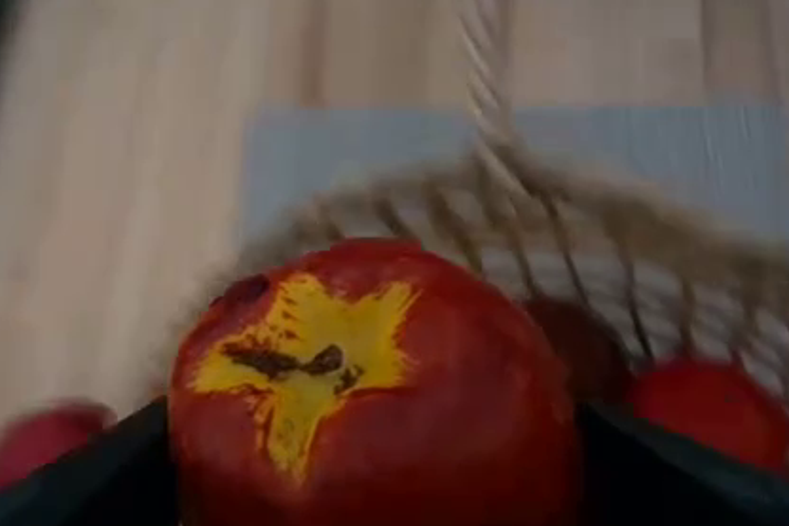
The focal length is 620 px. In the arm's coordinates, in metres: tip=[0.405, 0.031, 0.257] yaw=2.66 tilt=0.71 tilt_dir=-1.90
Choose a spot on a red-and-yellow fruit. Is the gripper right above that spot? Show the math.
Red-and-yellow fruit: pixel (374, 441)
Spot straight below the gripper: (391, 432)
Gap right in the picture ≈ 0.000 m
Gap up in the picture ≈ -0.007 m
Picture right, in the arm's axes = (cos(yaw), sin(yaw)) = (cos(2.66), sin(2.66)) = (-0.886, 0.463)
Picture up, in the arm's axes = (-sin(yaw), cos(yaw)) = (-0.463, -0.886)
Move = gap right × picture right + gap up × picture up = 0.000 × (-0.886, 0.463) + (-0.007) × (-0.463, -0.886) = (0.003, 0.006) m
Goal = tip + move = (0.405, 0.031) + (0.003, 0.006) = (0.408, 0.037) m
Length of the move = √(0.003² + 0.006²) = 0.007 m
Lined up (within 0.02 m)? 0.007 < 0.02, so yes
